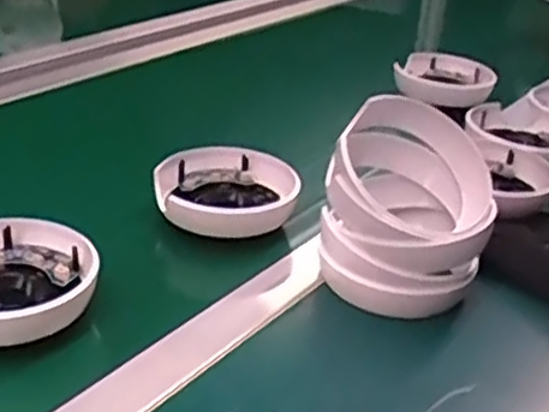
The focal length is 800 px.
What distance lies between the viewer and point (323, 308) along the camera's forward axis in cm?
58.0

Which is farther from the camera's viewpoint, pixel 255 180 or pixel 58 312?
pixel 255 180

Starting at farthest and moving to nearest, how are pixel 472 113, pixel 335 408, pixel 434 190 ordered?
pixel 472 113 > pixel 434 190 > pixel 335 408

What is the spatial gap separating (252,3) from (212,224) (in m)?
1.10

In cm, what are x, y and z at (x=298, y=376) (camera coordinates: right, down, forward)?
(1.5, 10.7, 50.1)

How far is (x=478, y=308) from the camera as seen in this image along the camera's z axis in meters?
0.60

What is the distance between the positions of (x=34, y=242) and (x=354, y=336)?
0.774 ft

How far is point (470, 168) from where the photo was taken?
0.59m

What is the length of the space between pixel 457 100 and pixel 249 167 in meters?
0.37

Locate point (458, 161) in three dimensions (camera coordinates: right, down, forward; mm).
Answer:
(138, -33, 601)

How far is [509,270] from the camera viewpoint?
0.63 m

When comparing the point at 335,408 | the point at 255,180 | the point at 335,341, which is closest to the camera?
the point at 335,408

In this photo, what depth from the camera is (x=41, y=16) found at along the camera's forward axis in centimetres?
134.4

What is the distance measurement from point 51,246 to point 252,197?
0.18 meters

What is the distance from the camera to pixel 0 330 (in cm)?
49.4

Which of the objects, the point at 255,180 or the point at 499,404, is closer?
the point at 499,404

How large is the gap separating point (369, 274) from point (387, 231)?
35mm

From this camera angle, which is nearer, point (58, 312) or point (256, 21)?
point (58, 312)

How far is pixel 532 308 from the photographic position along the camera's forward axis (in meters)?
0.60

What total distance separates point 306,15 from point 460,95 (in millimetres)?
754

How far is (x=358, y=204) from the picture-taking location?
0.54 m

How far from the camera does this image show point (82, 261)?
21.46 inches

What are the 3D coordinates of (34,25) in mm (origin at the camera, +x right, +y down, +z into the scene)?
(-400, -300, 1328)
